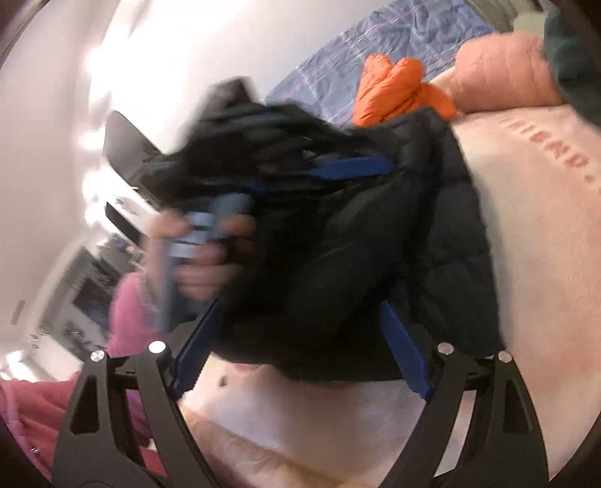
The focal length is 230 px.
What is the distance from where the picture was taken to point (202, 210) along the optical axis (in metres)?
0.151

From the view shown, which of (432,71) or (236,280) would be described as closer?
(236,280)

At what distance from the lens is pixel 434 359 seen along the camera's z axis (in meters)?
0.069

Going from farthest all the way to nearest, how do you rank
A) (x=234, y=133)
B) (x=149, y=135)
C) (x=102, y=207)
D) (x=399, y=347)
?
1. (x=102, y=207)
2. (x=149, y=135)
3. (x=234, y=133)
4. (x=399, y=347)

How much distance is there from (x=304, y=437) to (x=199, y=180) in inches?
9.08

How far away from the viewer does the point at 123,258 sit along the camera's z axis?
3298 mm

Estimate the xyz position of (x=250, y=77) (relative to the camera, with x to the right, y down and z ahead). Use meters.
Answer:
(-0.331, -1.066, 1.212)

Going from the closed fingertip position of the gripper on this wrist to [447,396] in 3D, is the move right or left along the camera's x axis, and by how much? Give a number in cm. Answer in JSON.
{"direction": "right", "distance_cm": 4.3}

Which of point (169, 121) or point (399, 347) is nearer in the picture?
point (399, 347)

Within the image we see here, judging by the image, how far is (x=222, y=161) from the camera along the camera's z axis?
13.7cm

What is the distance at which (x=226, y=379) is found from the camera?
293mm

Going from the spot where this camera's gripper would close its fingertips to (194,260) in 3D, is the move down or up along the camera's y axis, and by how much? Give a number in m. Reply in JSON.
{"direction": "up", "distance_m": 0.024}

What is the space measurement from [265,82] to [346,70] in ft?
1.889

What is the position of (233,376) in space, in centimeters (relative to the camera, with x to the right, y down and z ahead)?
(-10.0, 19.8, 29.0)

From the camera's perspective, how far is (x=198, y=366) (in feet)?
0.257

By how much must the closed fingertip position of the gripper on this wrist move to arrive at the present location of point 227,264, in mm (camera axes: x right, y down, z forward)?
(-49, -22, 15)

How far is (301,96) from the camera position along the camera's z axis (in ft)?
3.509

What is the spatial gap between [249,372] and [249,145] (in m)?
0.276

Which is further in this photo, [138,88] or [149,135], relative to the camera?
[149,135]

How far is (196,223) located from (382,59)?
56.5cm

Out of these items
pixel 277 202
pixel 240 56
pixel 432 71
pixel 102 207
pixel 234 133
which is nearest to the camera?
pixel 234 133

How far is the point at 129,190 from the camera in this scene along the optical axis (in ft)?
8.695

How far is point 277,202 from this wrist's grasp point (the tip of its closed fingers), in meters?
0.071

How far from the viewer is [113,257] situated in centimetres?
318.7

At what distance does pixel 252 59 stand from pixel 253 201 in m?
1.493

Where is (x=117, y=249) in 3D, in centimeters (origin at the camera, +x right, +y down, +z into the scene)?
(-333.2, 14.9, 326.0)

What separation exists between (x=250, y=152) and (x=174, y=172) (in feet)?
0.176
